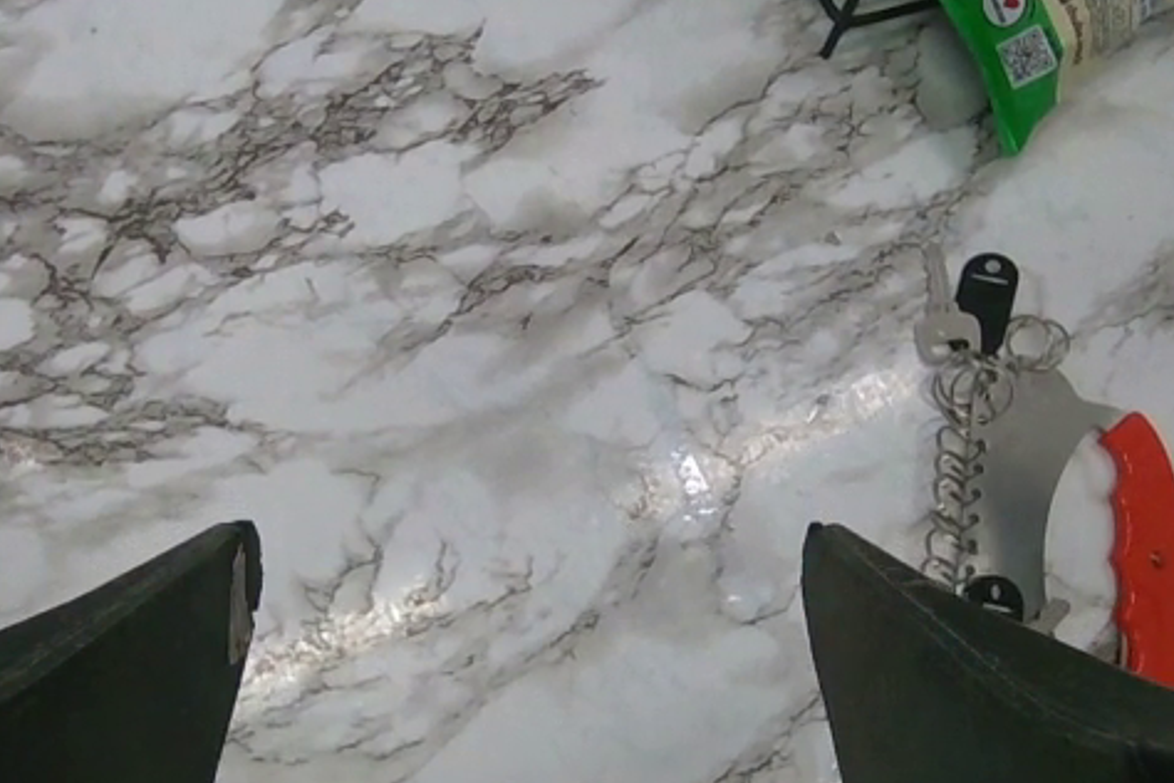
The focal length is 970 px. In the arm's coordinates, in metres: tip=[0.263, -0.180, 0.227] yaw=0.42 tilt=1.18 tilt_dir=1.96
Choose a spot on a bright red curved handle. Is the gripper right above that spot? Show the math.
Bright red curved handle: pixel (1152, 613)
Where the gripper would land: (503, 655)
Error right in the image ≈ 0.243 m
Error up in the image ≈ 0.015 m
Image right, in the arm's axes = (cos(yaw), sin(yaw)) = (cos(0.42), sin(0.42)) = (0.913, 0.408)
Image up, in the arm's axes = (-sin(yaw), cos(yaw)) = (-0.408, 0.913)
Move = error right · image right + error up · image up = 0.243 · (0.913, 0.408) + 0.015 · (-0.408, 0.913) = (0.216, 0.113) m
Target = tip + move = (0.263, -0.180) + (0.216, 0.113) = (0.479, -0.067) m
Length of the move = √(0.216² + 0.113²) = 0.244 m
Lined up (within 0.02 m)? 0.244 ≥ 0.02, so no
